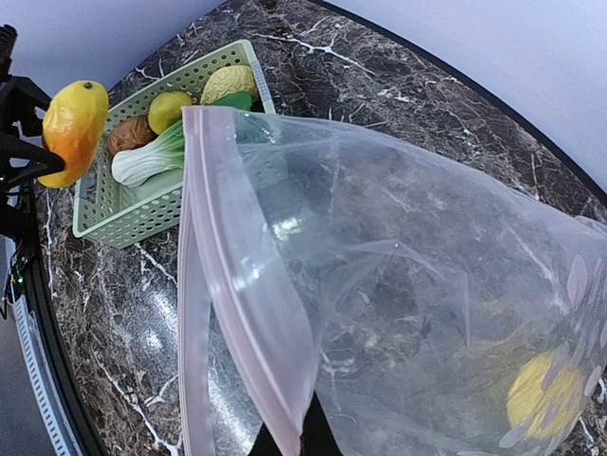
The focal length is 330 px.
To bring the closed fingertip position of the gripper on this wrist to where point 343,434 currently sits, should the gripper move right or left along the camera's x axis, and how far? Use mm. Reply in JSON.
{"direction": "right", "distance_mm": 48}

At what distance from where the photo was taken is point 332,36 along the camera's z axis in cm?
47.1

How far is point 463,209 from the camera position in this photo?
0.32 meters

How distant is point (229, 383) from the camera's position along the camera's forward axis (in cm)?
32.3

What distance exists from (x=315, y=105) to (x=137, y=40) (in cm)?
48.2

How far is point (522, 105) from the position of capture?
13.34 inches

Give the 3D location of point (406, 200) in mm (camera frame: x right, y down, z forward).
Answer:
(122, -30, 341)

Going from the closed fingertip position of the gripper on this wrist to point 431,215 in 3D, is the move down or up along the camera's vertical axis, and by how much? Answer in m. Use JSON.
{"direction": "up", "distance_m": 0.066}

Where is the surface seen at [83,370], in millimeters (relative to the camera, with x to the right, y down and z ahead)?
(-305, 204, 373)

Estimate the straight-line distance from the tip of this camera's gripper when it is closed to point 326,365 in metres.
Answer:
0.23

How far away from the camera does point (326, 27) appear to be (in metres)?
0.48

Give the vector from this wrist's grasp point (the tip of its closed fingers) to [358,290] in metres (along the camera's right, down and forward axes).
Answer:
(0.065, 0.011, 0.231)

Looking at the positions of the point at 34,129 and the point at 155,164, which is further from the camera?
the point at 155,164

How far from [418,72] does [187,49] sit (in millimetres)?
451

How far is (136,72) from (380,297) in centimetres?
65.9

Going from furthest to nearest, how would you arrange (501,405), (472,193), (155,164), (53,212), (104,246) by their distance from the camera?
(53,212) → (104,246) → (155,164) → (472,193) → (501,405)

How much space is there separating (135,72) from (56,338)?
553mm

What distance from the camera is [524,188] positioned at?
310 millimetres

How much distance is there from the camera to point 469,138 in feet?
1.15

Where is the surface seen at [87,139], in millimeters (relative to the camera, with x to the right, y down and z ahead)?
(-170, -73, 224)

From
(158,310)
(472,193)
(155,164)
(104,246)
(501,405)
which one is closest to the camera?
(501,405)

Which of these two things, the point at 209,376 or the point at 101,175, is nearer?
the point at 209,376

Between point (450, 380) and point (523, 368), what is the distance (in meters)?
0.08

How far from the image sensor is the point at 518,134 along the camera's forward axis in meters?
0.33

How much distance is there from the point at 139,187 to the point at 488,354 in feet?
1.64

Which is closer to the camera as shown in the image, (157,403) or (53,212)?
(157,403)

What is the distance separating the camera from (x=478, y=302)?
0.29 meters
